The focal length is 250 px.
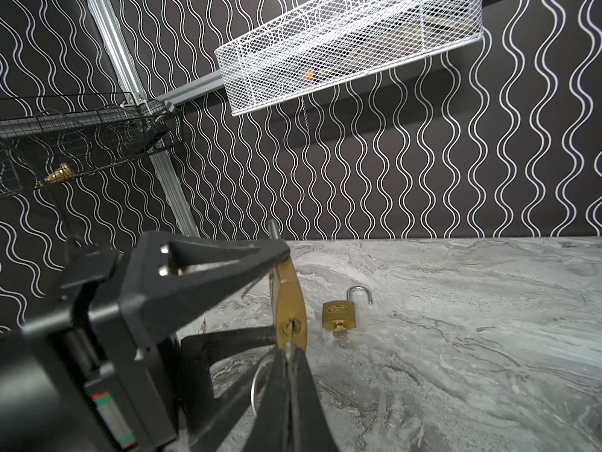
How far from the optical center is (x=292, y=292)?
0.15 metres

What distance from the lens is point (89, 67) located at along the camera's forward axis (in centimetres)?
58.8

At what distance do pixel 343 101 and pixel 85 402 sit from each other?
0.56 meters

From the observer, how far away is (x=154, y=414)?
0.10 metres

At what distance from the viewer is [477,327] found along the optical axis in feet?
1.08

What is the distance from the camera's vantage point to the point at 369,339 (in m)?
0.35

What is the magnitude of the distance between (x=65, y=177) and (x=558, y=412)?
2.363 feet

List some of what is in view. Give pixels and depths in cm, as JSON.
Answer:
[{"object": "key", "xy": [341, 332], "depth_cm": 36.7}]

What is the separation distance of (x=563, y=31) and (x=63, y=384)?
629 millimetres

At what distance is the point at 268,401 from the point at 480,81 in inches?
21.63

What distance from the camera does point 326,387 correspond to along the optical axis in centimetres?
30.3

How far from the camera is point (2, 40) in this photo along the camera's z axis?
1.478ft

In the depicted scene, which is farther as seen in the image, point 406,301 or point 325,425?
point 406,301

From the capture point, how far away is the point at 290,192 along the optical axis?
2.148 feet

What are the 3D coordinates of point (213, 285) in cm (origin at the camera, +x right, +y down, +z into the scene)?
(-3.8, 2.4, 10.7)

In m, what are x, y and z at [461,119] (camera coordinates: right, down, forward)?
(0.287, -0.179, 0.463)

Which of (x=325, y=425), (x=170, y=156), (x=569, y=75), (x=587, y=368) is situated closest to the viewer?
(x=325, y=425)

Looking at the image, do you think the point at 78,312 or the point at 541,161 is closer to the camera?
the point at 78,312
